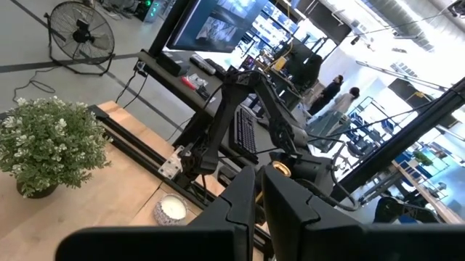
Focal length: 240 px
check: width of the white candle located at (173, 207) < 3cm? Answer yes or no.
no
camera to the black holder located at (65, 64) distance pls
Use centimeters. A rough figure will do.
227
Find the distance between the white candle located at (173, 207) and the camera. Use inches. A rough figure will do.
18
